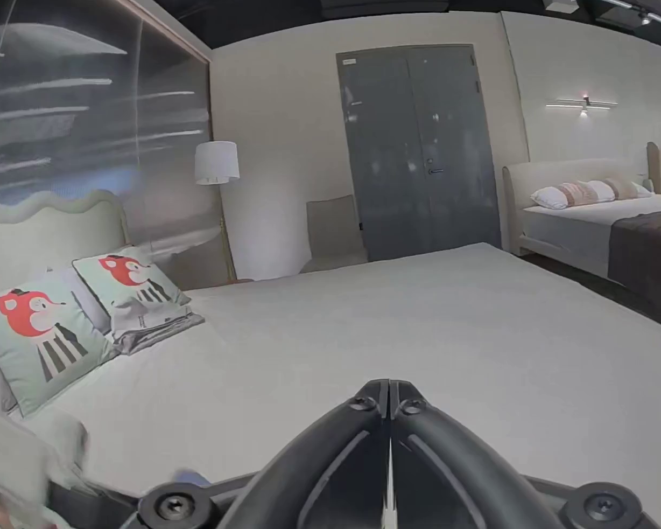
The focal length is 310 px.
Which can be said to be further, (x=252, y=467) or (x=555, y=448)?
(x=252, y=467)

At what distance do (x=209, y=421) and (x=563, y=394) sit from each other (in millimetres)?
575

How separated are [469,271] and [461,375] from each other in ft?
2.050

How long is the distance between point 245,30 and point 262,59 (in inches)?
18.87

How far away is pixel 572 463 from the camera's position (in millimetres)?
222

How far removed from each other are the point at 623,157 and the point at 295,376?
13.911 ft

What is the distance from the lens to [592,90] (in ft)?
7.365

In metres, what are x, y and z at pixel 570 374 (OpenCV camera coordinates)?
(0.367, 0.184, 0.360)

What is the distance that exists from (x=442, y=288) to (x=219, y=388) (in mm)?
683

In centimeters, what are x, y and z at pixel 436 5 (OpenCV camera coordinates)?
(93.8, -269.0, 226.8)

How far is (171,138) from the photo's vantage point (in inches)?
89.13

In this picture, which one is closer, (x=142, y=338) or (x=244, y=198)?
(x=142, y=338)

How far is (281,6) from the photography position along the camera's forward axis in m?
2.571

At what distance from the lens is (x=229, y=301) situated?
1.236 metres

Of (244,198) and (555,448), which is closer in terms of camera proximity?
(555,448)

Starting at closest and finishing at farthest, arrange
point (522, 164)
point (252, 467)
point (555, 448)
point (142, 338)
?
1. point (555, 448)
2. point (252, 467)
3. point (142, 338)
4. point (522, 164)

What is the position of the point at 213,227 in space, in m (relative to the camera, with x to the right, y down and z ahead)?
(-1.143, -0.339, 2.857)

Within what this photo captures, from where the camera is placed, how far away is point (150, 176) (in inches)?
78.10

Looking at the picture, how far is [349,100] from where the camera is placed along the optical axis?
2.736 metres

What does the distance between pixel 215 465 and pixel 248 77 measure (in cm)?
336.1

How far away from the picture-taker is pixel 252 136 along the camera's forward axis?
291.2 centimetres

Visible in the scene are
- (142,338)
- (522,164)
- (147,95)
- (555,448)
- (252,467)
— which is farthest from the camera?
(522,164)

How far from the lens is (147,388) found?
2.035ft
